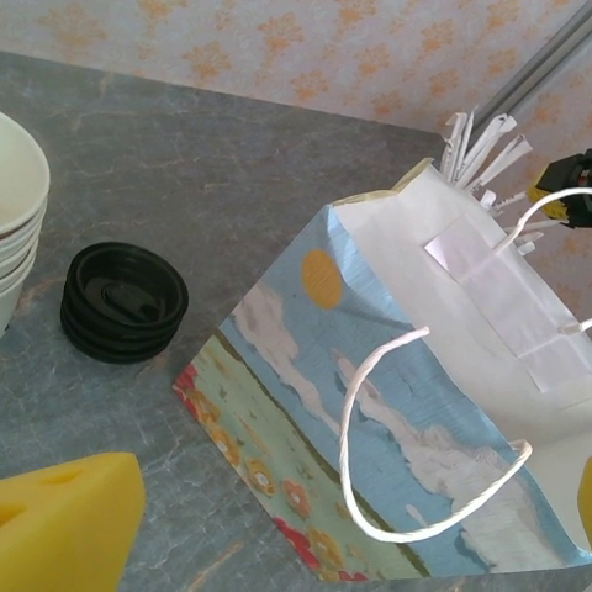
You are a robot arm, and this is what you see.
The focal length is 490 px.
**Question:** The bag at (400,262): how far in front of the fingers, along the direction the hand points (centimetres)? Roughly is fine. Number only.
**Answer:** 25

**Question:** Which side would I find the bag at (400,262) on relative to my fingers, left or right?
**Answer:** right

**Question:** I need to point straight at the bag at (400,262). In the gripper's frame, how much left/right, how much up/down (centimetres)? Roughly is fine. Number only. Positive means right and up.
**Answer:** [3, -5]

